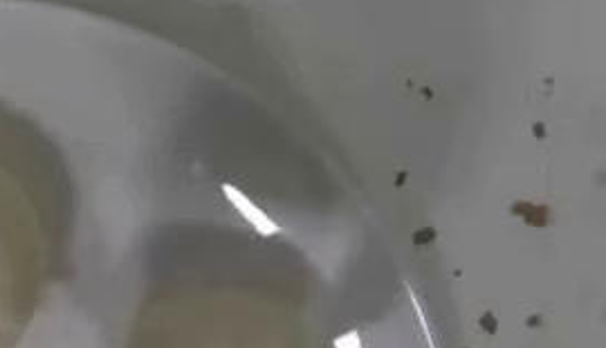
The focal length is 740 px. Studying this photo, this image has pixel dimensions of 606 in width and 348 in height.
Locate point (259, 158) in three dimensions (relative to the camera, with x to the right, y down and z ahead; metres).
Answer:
(-0.014, -0.005, 0.230)

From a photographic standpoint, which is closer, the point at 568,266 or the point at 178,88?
the point at 178,88

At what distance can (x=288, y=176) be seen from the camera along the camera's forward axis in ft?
0.76

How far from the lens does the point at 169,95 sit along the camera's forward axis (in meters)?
0.22

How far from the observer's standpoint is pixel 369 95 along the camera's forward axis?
263 mm

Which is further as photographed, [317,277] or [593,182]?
[593,182]

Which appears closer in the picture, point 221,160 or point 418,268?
point 221,160

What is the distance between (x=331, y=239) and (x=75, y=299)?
0.09 metres

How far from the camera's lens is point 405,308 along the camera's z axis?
24.4 cm

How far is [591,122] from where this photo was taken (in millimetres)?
286

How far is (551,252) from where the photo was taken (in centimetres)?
28.2

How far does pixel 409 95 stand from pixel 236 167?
72mm

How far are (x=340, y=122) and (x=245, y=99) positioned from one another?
0.05 metres

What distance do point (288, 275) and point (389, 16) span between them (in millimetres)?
96

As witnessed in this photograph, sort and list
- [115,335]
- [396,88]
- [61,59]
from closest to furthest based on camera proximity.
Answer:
1. [61,59]
2. [115,335]
3. [396,88]

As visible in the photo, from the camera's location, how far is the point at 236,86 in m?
0.22

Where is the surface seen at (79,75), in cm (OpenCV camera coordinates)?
(-6.7, -3.0, 21.4)

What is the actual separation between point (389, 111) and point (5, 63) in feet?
0.43

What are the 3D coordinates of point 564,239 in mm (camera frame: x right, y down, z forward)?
(93, 24, 283)

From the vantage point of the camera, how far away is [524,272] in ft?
0.92

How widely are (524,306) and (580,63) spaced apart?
89 mm

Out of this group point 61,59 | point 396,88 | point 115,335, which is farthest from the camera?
point 396,88

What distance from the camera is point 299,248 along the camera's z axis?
0.784ft
